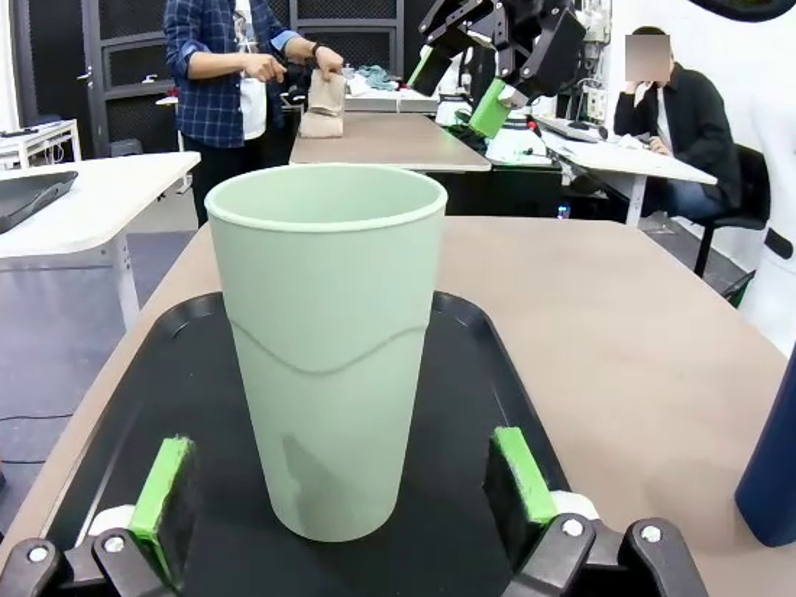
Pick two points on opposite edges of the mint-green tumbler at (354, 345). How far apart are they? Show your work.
True span ≈ 16.9 cm
Edge pixels: (319, 165), (387, 516)
Span in the image = √((387 − 319)² + (516 − 165)²) = 358 px
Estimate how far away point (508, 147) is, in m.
1.571
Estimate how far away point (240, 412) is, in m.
0.327
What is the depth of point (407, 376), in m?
0.203
